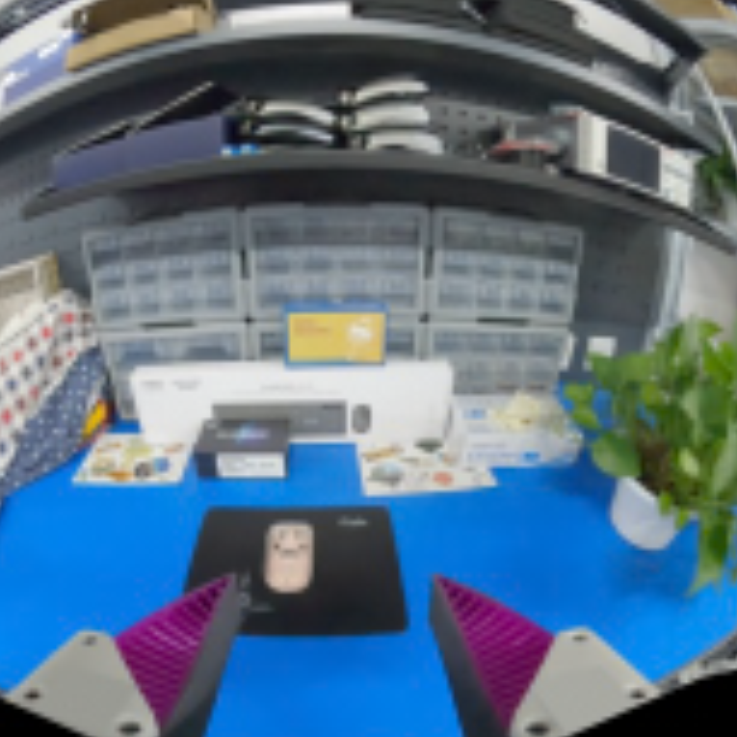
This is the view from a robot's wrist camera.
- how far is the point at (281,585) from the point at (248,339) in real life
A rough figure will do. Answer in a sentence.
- distance from the point at (248,339) to the point at (281,585) is roughly 41 cm
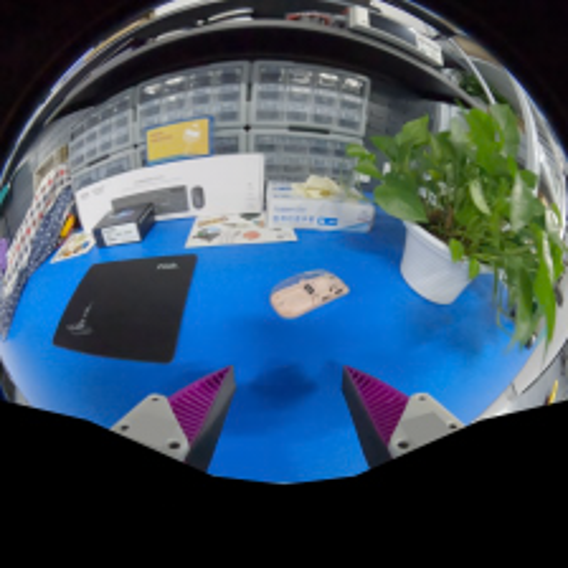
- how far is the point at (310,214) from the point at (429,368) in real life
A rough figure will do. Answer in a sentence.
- distance from the point at (429,368) to the point at (310,214) is roughly 35 cm
